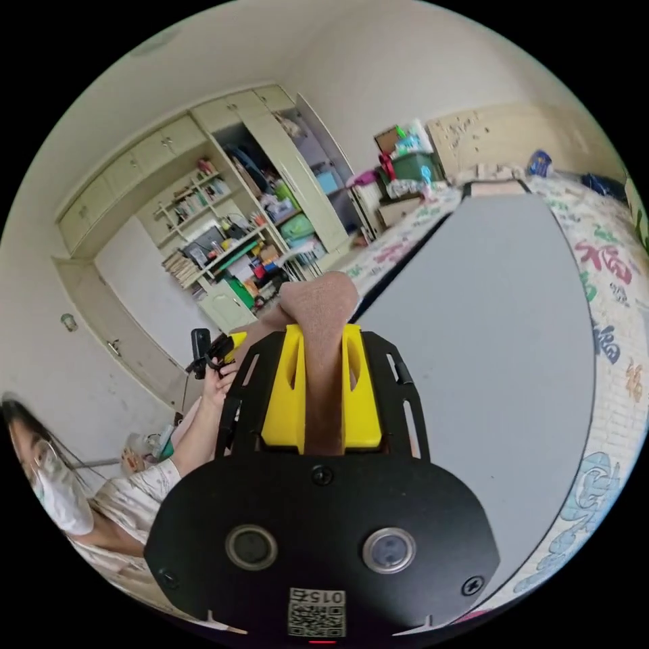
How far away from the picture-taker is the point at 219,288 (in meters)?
2.23

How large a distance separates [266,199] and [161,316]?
235.4 centimetres

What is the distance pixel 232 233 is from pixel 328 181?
174.6 cm

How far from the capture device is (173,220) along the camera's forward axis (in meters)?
2.01

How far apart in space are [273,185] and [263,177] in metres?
0.22

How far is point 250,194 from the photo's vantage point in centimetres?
202.6

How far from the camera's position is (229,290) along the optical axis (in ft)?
7.57

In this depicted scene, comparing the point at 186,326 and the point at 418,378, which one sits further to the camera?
the point at 186,326

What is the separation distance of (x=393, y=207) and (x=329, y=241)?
1232 millimetres

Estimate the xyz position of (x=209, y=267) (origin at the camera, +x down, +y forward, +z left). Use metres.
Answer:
(-0.795, 2.092, 1.457)

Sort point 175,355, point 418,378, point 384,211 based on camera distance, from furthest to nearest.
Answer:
point 175,355 > point 384,211 > point 418,378

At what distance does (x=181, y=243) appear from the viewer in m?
2.24

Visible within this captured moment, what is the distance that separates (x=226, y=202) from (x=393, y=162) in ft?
8.02

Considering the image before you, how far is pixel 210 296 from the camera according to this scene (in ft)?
7.19

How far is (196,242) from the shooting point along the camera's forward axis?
223.0cm

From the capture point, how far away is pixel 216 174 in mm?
2028

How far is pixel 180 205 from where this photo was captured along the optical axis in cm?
196.6

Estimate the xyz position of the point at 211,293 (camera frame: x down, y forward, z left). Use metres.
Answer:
(-0.482, 2.190, 1.468)

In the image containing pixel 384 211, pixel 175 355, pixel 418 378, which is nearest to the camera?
pixel 418 378

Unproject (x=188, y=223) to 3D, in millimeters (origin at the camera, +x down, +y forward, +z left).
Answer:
(-1586, 2156, 2036)

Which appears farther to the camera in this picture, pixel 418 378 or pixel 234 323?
pixel 234 323

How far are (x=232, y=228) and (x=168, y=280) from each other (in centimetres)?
124.3

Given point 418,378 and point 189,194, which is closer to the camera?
point 418,378
